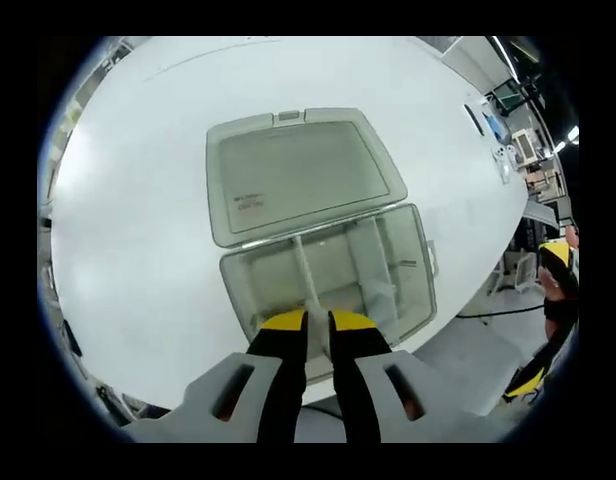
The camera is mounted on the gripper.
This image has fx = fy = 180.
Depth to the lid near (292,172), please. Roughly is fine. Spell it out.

one hundred forty-eight millimetres

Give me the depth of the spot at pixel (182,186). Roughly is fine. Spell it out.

one hundred thirty-nine millimetres

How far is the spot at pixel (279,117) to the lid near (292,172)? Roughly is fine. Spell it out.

sixty-one millimetres

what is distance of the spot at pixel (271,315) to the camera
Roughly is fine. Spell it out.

one hundred forty-eight millimetres

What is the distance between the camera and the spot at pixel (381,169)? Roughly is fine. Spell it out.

one hundred sixty millimetres

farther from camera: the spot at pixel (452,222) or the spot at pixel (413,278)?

the spot at pixel (452,222)

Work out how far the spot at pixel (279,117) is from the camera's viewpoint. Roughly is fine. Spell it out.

one hundred forty-six millimetres

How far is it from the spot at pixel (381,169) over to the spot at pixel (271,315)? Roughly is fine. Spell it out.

one hundred seventy-three millimetres

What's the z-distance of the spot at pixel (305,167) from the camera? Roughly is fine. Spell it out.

one hundred fifty-two millimetres

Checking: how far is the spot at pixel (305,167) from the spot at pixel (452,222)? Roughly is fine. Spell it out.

two hundred twenty-eight millimetres

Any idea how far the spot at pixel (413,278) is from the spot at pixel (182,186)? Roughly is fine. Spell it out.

two hundred forty-nine millimetres

